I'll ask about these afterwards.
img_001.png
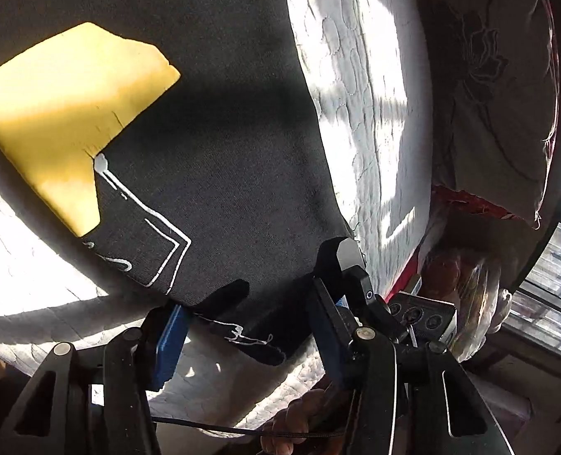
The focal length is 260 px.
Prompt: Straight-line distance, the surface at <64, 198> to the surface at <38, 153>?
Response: 1.6 centimeters

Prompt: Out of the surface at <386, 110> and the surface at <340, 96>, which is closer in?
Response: the surface at <340, 96>

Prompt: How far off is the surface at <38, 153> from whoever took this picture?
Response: 4.3 centimeters

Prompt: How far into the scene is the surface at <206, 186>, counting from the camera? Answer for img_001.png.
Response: 9.0 centimeters

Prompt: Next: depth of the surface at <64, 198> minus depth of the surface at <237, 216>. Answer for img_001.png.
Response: -5.1 centimeters

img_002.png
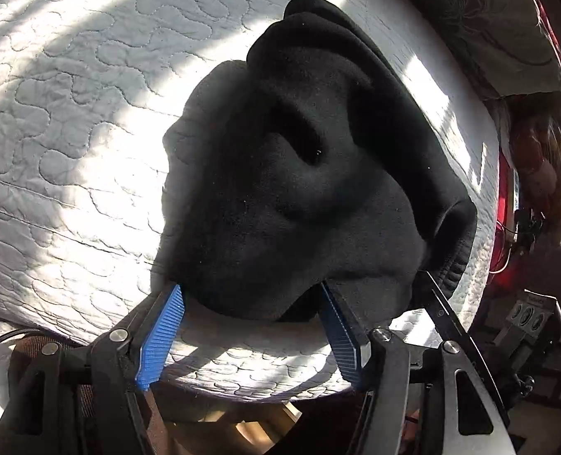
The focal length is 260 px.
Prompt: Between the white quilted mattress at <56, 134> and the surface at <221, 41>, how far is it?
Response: 10.0 centimeters

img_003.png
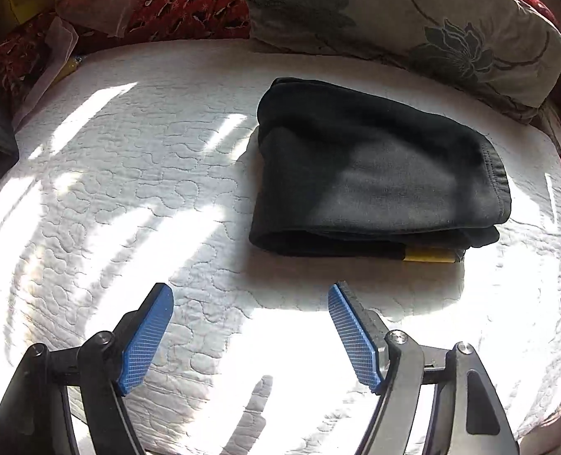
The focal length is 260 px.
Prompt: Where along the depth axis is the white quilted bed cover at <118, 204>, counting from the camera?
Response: 19.8 centimeters

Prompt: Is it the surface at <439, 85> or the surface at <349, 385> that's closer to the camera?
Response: the surface at <349, 385>

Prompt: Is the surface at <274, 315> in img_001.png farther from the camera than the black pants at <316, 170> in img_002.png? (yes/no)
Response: yes

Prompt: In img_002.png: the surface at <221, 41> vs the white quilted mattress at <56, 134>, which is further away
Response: the surface at <221, 41>

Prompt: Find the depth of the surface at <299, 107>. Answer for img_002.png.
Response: 10.1 centimeters

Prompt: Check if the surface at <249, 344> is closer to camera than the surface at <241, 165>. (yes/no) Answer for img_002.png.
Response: no

